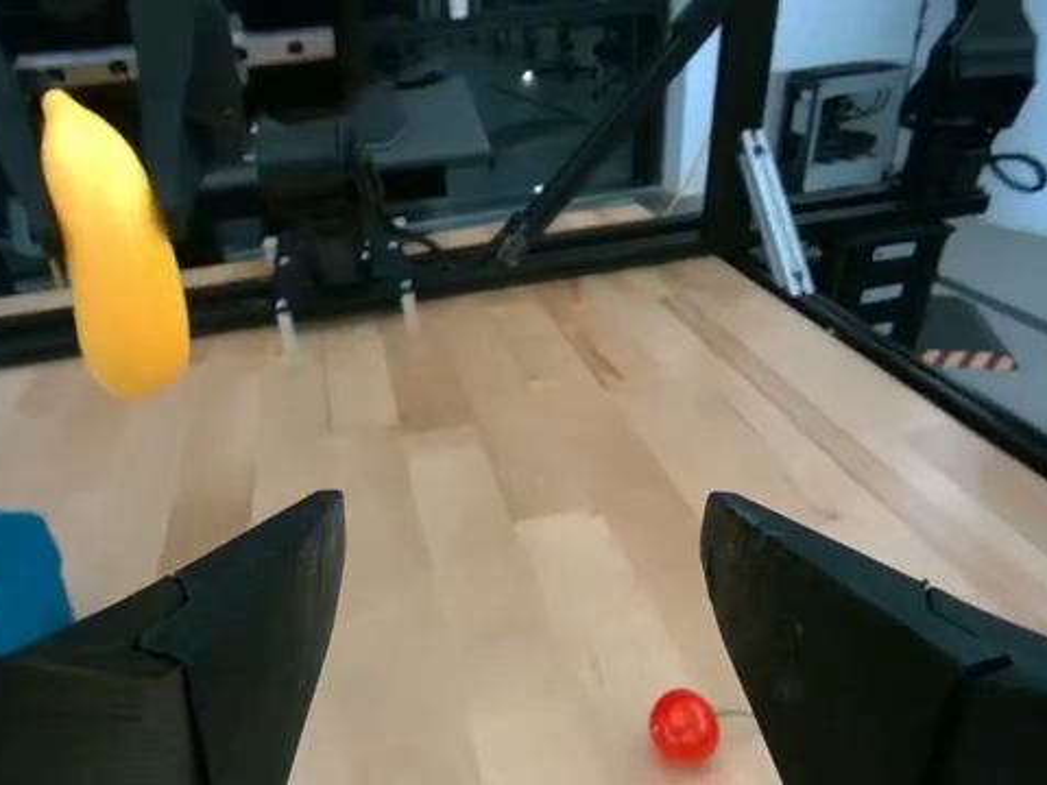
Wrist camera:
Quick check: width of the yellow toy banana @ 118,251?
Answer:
about 27 millimetres
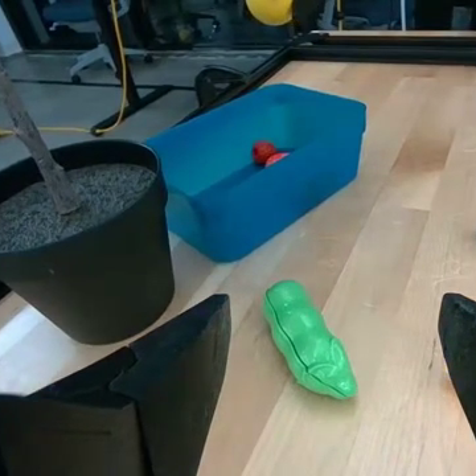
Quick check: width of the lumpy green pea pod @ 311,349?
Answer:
about 28 millimetres
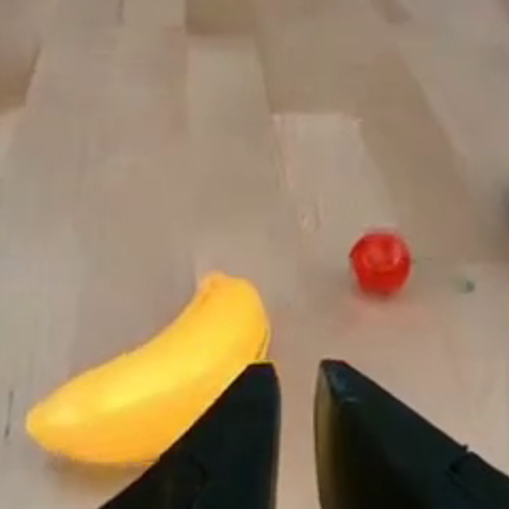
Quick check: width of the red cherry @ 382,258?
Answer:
about 23 millimetres
